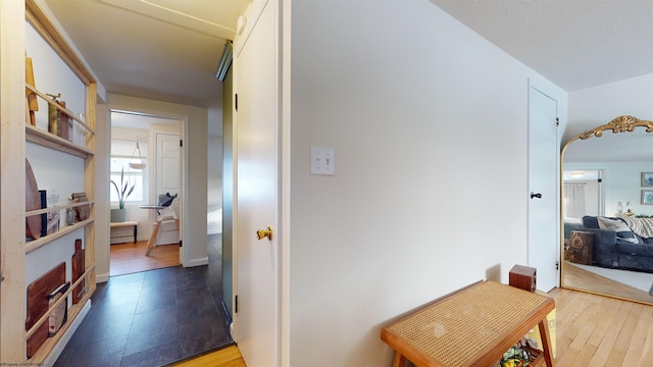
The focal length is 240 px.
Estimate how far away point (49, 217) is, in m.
1.569
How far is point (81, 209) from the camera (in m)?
2.068
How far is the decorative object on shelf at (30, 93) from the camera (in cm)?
128.6
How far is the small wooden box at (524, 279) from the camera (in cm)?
166.7
